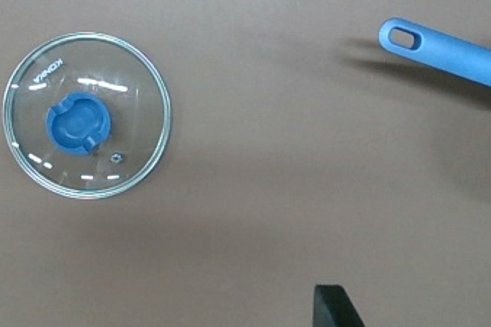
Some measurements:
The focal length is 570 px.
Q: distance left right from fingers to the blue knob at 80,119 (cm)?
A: The side-to-side move that centers the gripper on the blue knob at 80,119 is 9.1 centimeters left.
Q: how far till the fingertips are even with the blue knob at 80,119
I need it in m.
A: For the fingertips to be even with the blue knob at 80,119, the arm must advance 0.373 meters.
